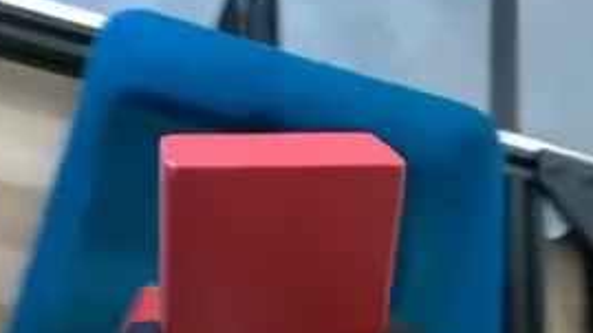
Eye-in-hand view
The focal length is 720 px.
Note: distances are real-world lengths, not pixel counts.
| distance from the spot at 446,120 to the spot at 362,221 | 28.3cm |
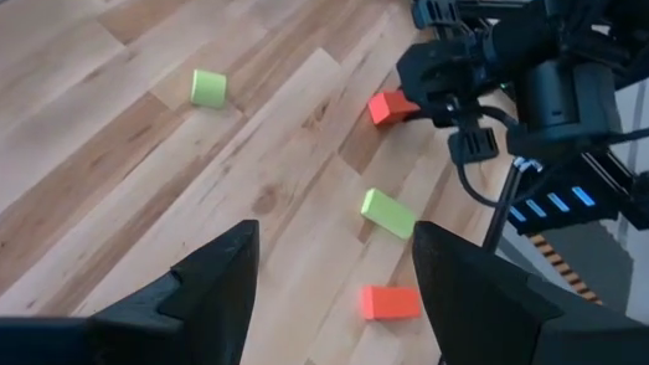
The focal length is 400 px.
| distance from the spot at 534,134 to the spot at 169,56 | 34.4cm |
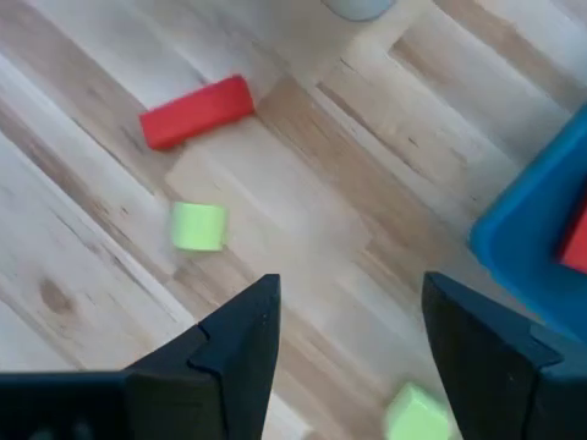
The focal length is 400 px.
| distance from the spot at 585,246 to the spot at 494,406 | 20.6cm |
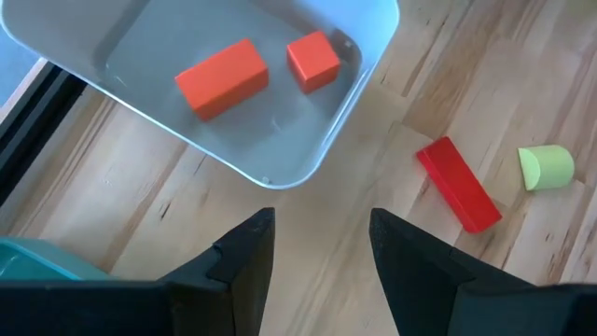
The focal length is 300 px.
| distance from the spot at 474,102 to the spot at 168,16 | 26.4cm |
